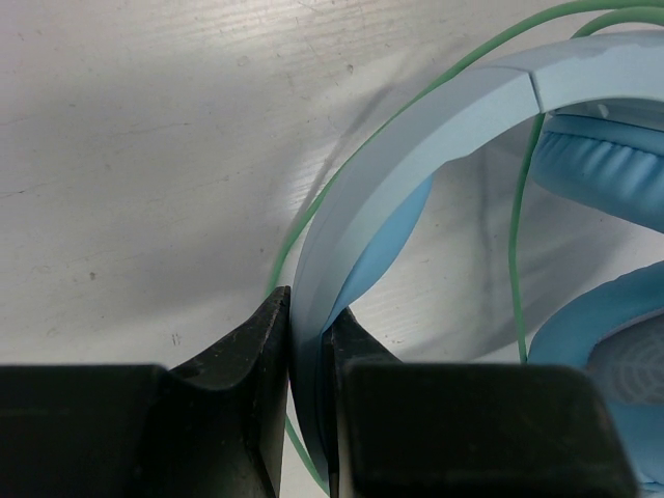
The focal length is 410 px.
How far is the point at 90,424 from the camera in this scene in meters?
0.031

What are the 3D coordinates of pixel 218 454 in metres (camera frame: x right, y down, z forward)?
(-0.015, 0.028, 0.056)

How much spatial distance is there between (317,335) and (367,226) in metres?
0.031

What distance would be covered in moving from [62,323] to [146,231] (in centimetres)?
5.5

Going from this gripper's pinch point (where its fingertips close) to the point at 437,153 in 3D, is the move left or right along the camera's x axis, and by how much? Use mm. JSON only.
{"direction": "right", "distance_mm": 30}

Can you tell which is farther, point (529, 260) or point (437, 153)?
point (529, 260)

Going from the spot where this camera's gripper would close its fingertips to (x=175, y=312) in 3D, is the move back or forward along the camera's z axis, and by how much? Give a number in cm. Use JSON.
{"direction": "forward", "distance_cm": 3.1}

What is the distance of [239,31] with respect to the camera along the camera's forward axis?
0.472 ft

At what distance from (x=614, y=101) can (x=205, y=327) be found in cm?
17.0

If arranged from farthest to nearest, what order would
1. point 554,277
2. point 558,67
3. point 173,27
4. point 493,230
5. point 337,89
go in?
1. point 554,277
2. point 493,230
3. point 337,89
4. point 173,27
5. point 558,67

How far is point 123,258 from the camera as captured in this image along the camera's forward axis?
0.165m

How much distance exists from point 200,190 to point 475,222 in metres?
0.130

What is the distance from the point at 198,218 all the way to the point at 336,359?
0.107m

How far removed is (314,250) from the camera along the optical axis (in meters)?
0.104

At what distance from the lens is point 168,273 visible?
0.566ft

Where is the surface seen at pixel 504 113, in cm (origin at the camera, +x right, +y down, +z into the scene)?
(3.9, -3.0, 8.8)

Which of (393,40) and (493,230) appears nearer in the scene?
(393,40)

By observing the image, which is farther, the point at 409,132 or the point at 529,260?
the point at 529,260

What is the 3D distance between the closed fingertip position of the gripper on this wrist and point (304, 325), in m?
0.046

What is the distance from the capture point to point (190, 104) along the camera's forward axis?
0.149 metres

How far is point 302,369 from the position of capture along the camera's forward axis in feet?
0.352

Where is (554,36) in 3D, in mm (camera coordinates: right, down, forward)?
(99, -93, 173)

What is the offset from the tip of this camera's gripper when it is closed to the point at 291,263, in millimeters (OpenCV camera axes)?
(-10, -12, 35)

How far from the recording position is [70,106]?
0.460 feet

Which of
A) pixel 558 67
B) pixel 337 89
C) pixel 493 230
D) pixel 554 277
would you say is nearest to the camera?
pixel 558 67

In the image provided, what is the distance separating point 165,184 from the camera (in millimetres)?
158

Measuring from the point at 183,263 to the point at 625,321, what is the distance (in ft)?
0.585
